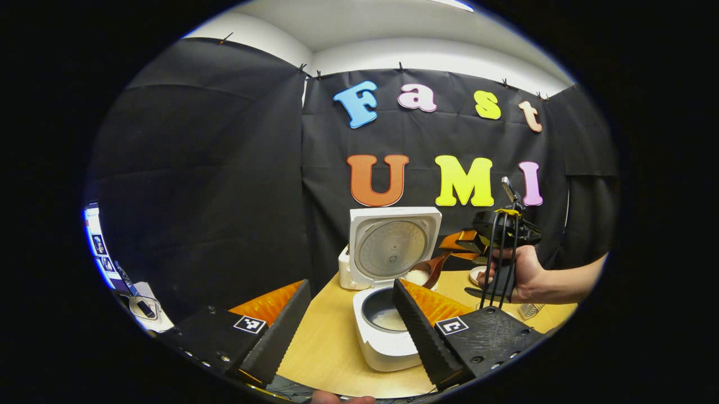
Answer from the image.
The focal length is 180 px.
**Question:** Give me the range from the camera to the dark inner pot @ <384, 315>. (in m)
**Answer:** about 0.383 m

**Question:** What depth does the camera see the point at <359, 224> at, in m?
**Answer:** about 0.360 m

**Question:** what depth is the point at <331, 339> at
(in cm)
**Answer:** about 32.8 cm

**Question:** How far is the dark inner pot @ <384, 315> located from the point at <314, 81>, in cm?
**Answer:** about 133.7 cm

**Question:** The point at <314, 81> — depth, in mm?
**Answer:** about 847 mm

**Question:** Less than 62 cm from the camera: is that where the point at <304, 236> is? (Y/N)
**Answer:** N

